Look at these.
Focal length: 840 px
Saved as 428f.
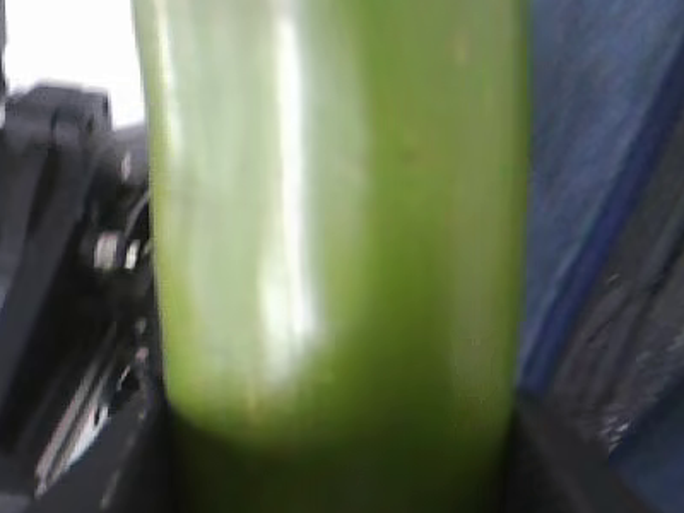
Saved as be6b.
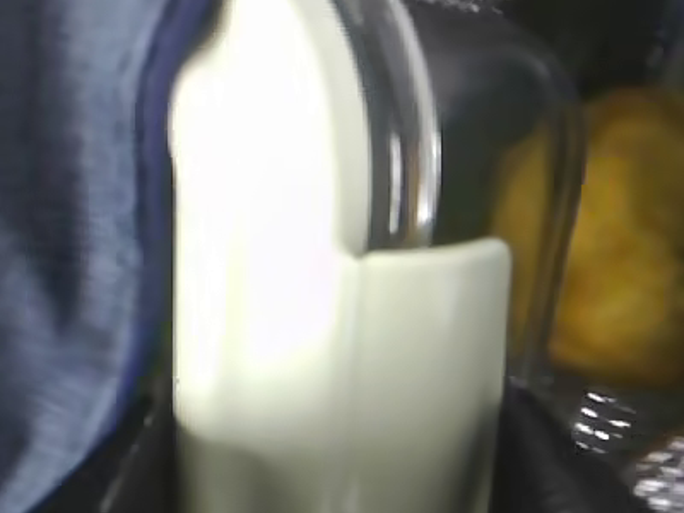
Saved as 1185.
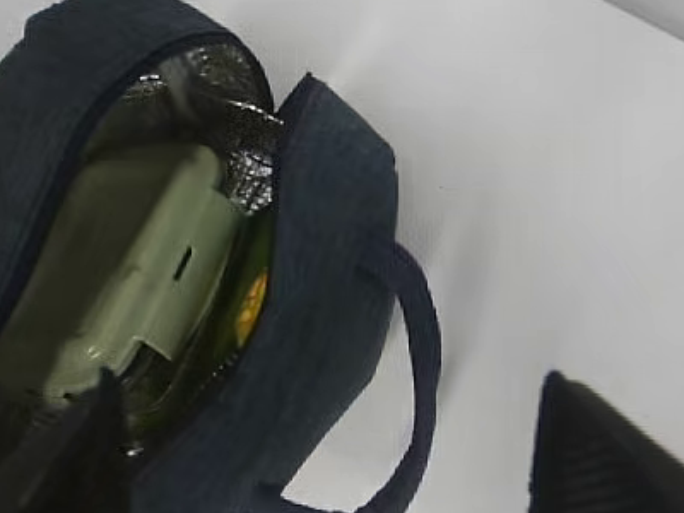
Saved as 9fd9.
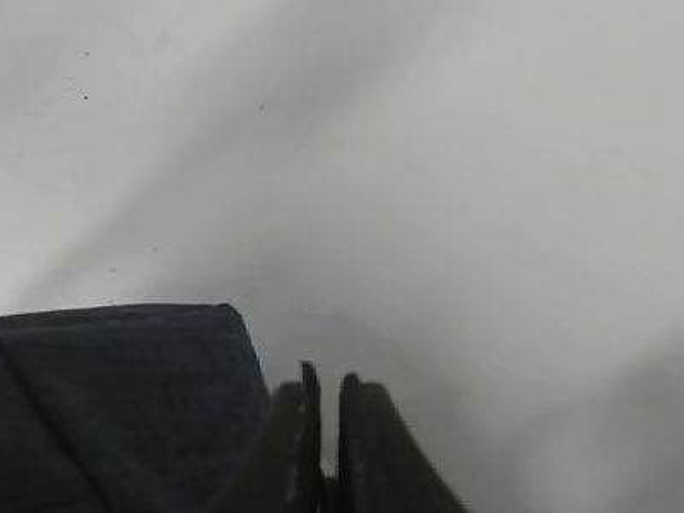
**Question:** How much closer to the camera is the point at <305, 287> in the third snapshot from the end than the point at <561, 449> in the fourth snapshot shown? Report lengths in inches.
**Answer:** 4.8 in

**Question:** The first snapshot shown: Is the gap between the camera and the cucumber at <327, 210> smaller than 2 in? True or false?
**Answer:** false

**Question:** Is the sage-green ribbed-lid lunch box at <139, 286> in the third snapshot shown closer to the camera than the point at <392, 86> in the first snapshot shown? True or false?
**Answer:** false

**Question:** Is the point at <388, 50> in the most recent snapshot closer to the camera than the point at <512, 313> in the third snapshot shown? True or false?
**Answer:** true

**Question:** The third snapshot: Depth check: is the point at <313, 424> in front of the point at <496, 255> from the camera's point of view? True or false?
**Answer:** true

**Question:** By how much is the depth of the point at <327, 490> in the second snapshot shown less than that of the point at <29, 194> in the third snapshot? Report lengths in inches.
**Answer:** 7.3 in

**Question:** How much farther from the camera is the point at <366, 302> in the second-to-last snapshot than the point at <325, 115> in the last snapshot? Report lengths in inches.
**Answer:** 2.3 in

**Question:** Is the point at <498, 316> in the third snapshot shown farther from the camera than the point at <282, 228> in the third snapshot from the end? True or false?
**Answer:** true

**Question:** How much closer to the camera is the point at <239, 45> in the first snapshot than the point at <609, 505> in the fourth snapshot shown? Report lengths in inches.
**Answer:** 4.9 in

